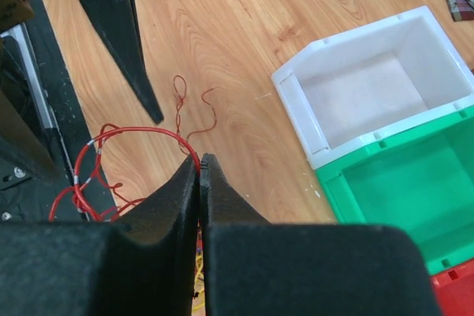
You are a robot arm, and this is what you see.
Q1. Would the horizontal pixel coordinate of the centre be larger than that of the green bin at x=446, y=181?
A1. no

Q2. Where would you grab the white bin at x=377, y=79, its left or right side, to pull it out toward the nearest side edge of the image?
A2. right

